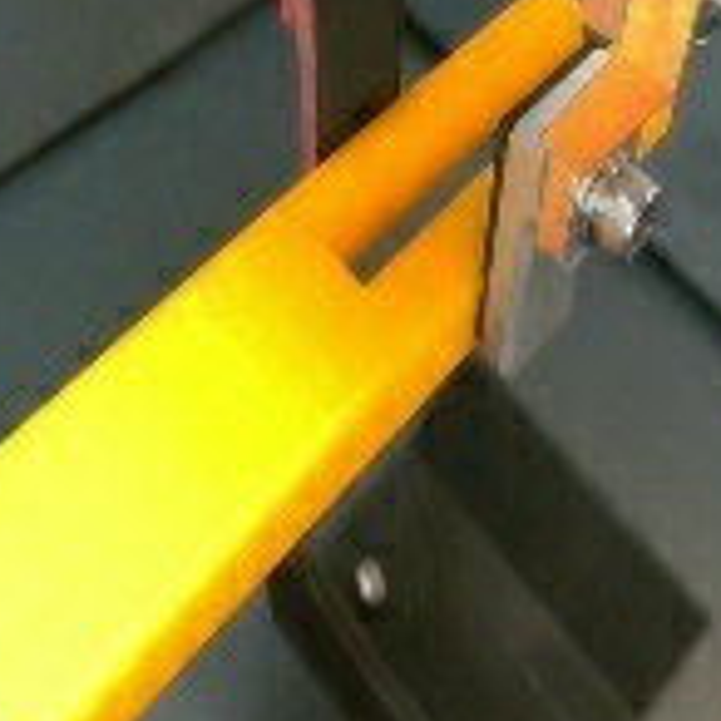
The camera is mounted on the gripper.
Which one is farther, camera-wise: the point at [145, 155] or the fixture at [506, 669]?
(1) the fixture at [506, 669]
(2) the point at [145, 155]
(2) the point at [145, 155]
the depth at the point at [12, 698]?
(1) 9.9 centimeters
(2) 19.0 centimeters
(1) 9.9 centimeters
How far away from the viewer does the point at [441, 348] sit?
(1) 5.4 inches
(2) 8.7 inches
(1) 5.4 inches
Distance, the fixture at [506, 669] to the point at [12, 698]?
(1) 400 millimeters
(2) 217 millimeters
(2) 217 millimeters
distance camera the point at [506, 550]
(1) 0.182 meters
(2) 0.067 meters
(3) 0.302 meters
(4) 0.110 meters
(3) 0.302 meters
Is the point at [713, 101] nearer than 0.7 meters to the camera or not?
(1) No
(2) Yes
(2) Yes
